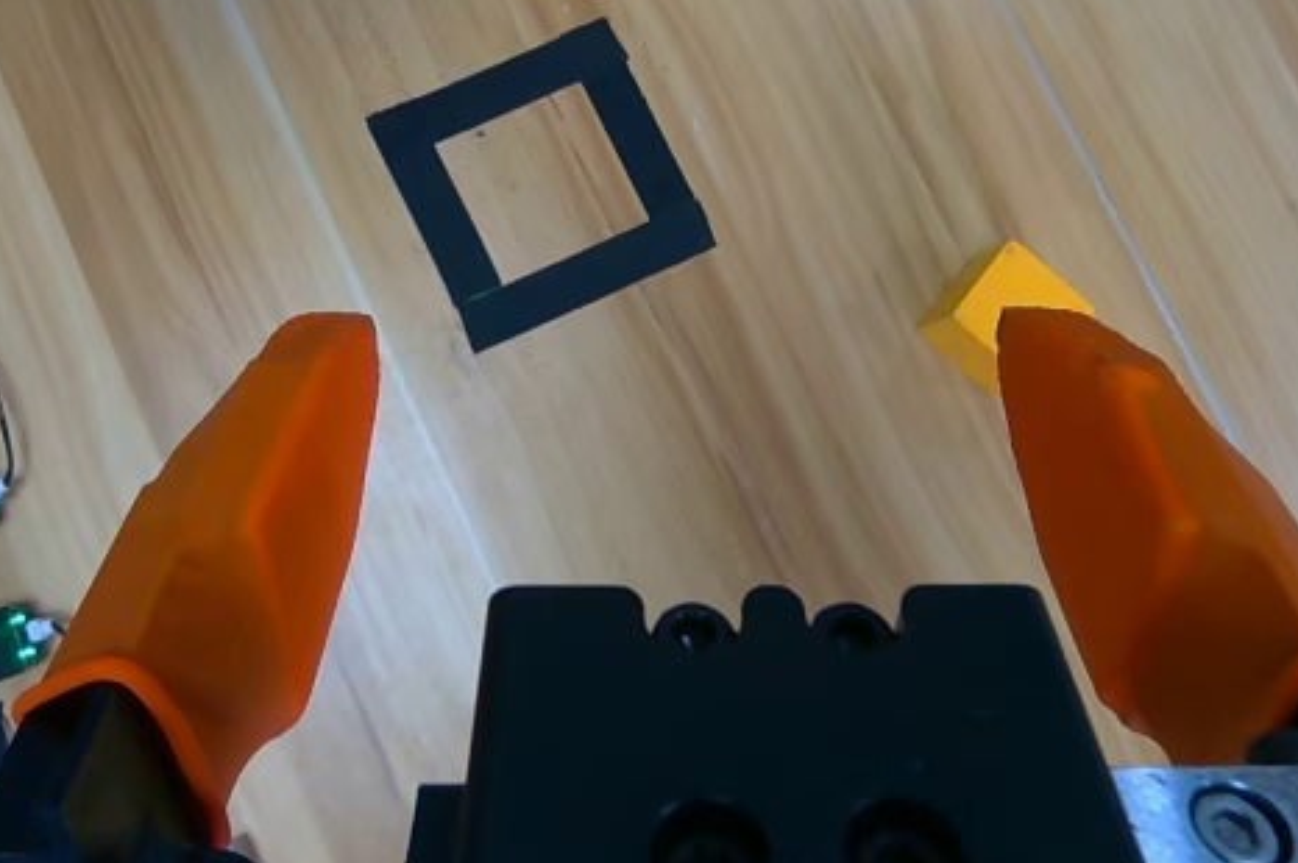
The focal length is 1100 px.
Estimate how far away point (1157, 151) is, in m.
0.448
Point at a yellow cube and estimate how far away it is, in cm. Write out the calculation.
Pixel: (1012, 276)
Edges: (959, 360), (1049, 270)
Apparent size = sqrt((1049 - 959)^2 + (360 - 270)^2) = 127 px
Real size ≈ 4.6 cm
Depth = focal length * real size / apparent size = 1100 * 4.6 / 127 = 39.8 cm
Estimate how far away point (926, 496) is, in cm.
41.9
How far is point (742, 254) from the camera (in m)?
0.428
